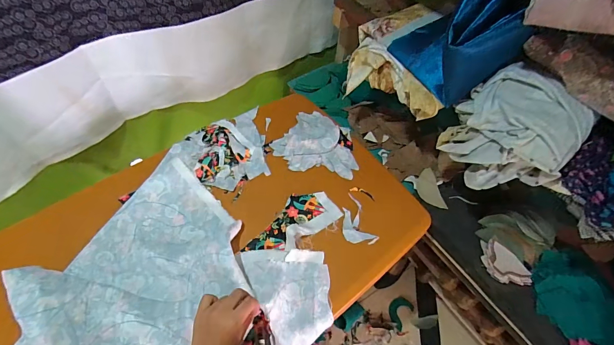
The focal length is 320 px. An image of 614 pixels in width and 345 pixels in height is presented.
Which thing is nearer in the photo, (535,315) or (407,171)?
(535,315)

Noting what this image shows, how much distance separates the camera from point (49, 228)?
0.622m

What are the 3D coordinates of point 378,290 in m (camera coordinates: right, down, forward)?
(0.282, 0.464, 1.273)

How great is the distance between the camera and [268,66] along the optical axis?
101.0cm

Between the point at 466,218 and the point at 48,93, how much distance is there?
965 mm

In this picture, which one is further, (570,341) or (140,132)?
(140,132)

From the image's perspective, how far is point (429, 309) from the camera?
124.2cm

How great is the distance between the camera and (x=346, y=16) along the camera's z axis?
2.842ft

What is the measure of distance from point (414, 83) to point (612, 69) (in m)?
0.287

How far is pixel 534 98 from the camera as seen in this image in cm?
53.0

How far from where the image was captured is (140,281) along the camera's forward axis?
55.3 centimetres

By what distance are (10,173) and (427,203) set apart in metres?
0.955

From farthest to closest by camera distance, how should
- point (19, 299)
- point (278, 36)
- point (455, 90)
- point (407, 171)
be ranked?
point (278, 36) → point (407, 171) → point (455, 90) → point (19, 299)

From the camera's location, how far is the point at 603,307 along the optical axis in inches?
25.86

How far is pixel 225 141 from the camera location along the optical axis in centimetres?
70.9

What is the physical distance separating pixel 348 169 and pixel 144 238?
0.431 meters

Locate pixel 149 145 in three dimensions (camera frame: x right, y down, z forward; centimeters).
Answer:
(-46.7, -8.0, 96.1)

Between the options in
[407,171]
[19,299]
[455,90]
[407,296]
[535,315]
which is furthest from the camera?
[407,296]

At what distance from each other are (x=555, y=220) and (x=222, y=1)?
3.058 ft

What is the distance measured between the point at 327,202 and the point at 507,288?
16.95 inches

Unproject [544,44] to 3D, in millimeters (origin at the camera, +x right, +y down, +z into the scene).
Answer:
(389, -209, 529)

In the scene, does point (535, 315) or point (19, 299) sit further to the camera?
point (535, 315)

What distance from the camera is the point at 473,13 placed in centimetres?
52.5
